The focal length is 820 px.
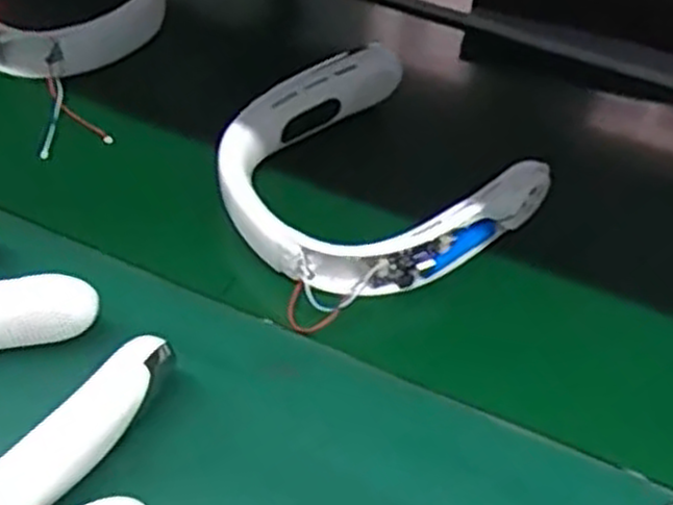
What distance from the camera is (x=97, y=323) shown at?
0.504 metres

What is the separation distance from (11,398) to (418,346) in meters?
0.262

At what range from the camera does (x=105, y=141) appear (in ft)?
2.095

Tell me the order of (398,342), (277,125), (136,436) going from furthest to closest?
(277,125)
(398,342)
(136,436)

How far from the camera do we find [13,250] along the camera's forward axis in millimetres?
548

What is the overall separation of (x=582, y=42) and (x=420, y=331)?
0.380 metres

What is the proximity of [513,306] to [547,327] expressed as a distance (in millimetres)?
27

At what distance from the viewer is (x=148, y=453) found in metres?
0.458

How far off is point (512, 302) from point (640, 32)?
37.9 cm

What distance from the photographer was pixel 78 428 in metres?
0.414

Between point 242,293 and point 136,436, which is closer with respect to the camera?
point 136,436

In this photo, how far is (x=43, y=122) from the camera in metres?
0.638

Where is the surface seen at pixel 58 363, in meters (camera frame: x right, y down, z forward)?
(-0.171, 0.069, 0.495)

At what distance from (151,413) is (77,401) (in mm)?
57

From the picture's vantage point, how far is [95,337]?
1.648 ft

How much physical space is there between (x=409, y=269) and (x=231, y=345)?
132 millimetres

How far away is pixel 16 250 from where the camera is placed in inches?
21.55

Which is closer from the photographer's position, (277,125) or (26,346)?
(26,346)

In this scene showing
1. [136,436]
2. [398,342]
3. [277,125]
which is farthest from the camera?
[277,125]

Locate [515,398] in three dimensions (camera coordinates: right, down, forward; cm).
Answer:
(11.8, 9.7, 54.7)

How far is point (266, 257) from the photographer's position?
0.570 metres

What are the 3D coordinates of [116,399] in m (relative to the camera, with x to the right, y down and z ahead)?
(-0.116, 0.078, 0.426)

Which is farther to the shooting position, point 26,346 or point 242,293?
point 242,293
